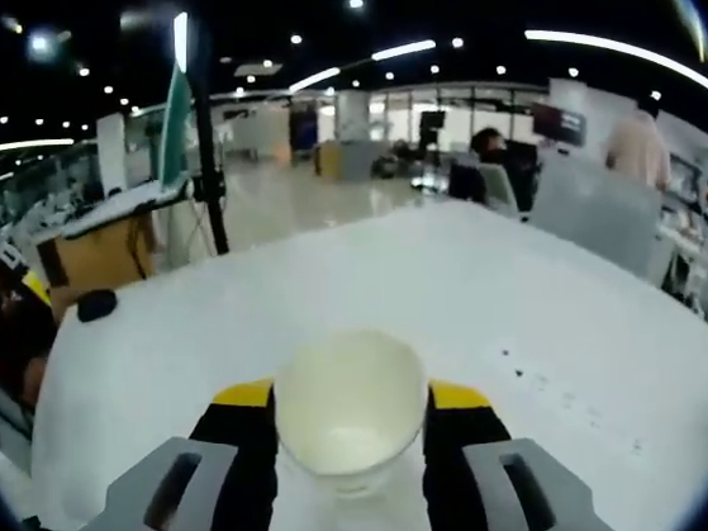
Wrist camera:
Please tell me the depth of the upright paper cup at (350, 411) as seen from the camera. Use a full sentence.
In camera coordinates, the upright paper cup at (350, 411) has a depth of 110 mm.
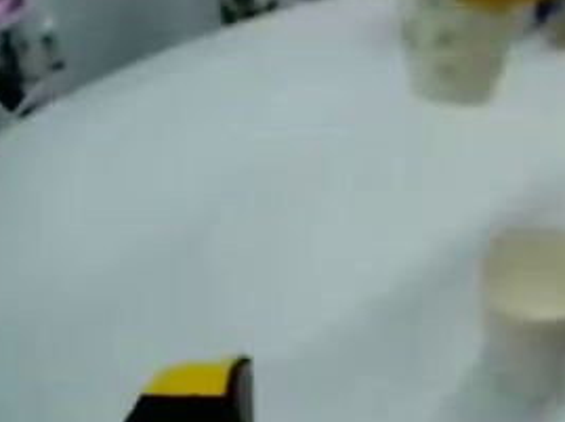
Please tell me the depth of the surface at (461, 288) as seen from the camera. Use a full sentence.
In camera coordinates, the surface at (461, 288) has a depth of 334 mm.
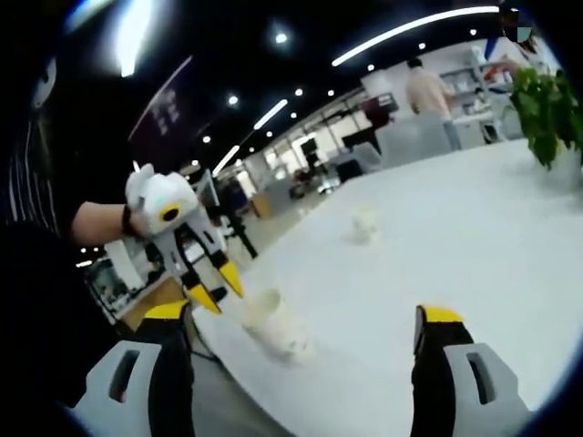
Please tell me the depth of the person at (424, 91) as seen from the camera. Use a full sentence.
In camera coordinates, the person at (424, 91) has a depth of 1500 mm.
